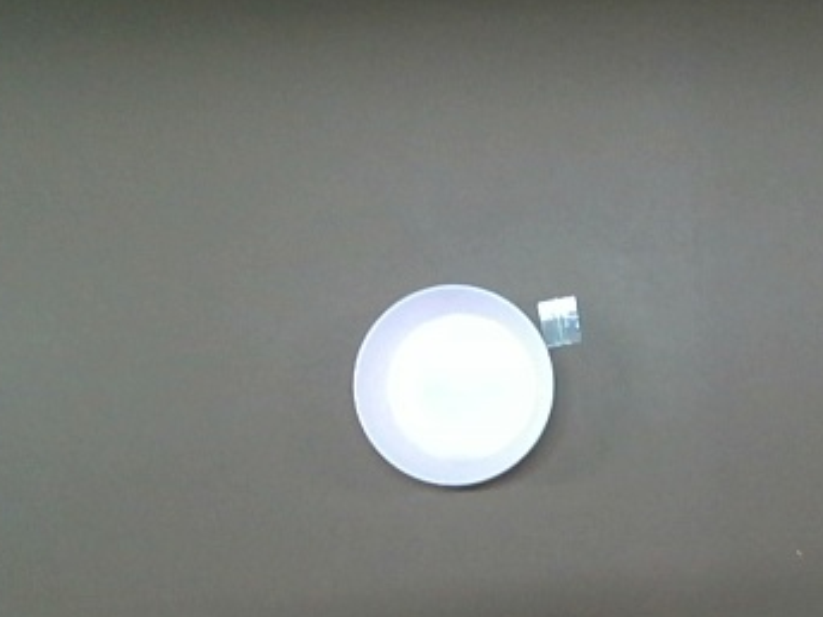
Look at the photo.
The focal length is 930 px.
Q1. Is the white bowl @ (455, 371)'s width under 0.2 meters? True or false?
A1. True.

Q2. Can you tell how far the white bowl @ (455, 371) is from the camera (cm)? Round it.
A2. The depth is 59 centimeters.

